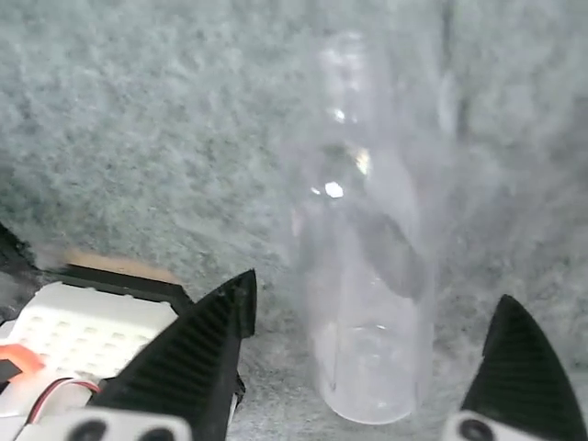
**What's the distance to the surface at (482, 110) from the camera position?**
The depth is 11.9 cm.

**How far does the surface at (151, 70) sit from the surface at (482, 110)?**
9.7 cm

**Taking 9 cm as the threshold, is the surface at (224, 188) beyond it from the camera? Answer yes or no.**
yes

**Quick one: depth of the surface at (537, 106)?**
It's 11.7 cm away.

**How far away does the surface at (134, 43) sit from the point where this was shot?**
12.0 cm from the camera.

**How far is the surface at (253, 390) from where the picture was taken?**
Maybe 19.9 cm.

**From where this photo was taken, how far away is the surface at (151, 70)?**
The surface at (151, 70) sits about 12.3 cm away.

**Please tell me the depth of the surface at (277, 333) as seen from the camera.**
Roughly 17.7 cm from the viewpoint.

